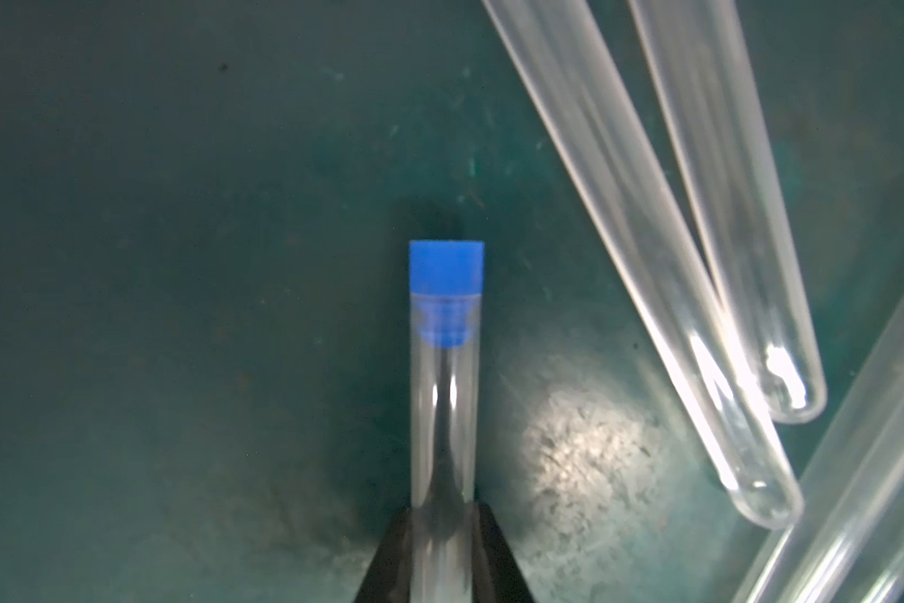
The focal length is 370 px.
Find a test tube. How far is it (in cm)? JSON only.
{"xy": [552, 37], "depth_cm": 7.4}
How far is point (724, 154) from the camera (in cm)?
7.8
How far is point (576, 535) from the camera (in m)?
0.094
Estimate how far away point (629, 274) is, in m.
0.082
